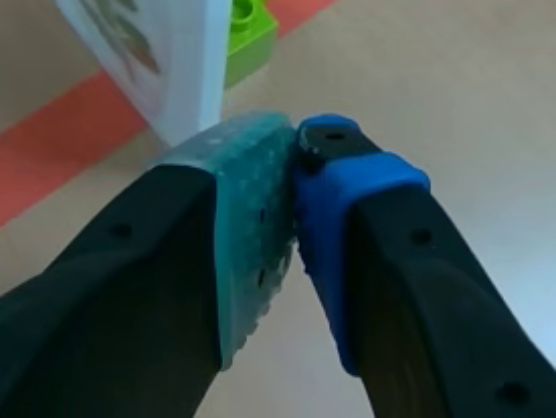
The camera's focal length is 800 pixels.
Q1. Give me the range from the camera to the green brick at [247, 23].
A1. From the viewpoint of this photo, the green brick at [247, 23] is 19.2 centimeters away.

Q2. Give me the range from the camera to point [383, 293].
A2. From the viewpoint of this photo, point [383, 293] is 8.9 centimeters away.

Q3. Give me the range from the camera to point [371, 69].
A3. From the viewpoint of this photo, point [371, 69] is 21.7 centimeters away.

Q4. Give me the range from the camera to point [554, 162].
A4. From the viewpoint of this photo, point [554, 162] is 21.3 centimeters away.

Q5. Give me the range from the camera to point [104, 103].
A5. From the viewpoint of this photo, point [104, 103] is 20.8 centimeters away.

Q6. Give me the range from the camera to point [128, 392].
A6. From the viewpoint of this photo, point [128, 392] is 9.1 centimeters away.

